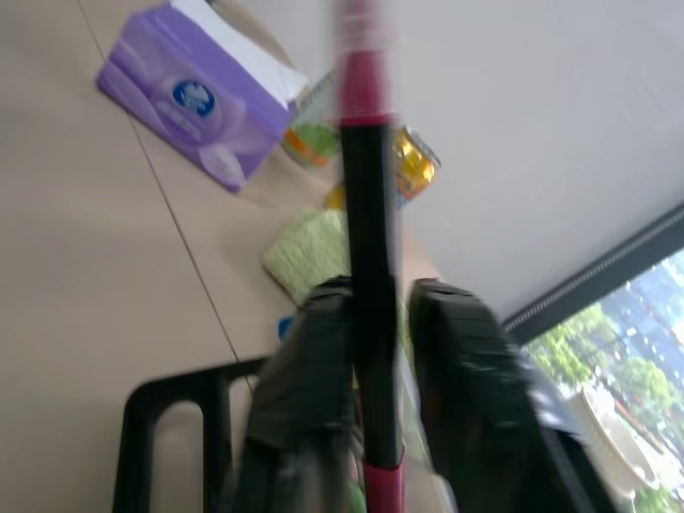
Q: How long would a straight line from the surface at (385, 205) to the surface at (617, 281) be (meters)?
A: Roughly 0.795 meters in a straight line.
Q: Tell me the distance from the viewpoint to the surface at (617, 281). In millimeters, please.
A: Its depth is about 715 millimeters.
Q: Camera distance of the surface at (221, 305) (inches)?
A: Estimated at 9.3 inches.
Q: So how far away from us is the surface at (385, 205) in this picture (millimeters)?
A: That's 75 millimeters.
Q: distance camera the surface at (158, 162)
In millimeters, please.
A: 280 millimeters.
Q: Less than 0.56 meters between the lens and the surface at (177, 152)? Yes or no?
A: Yes.
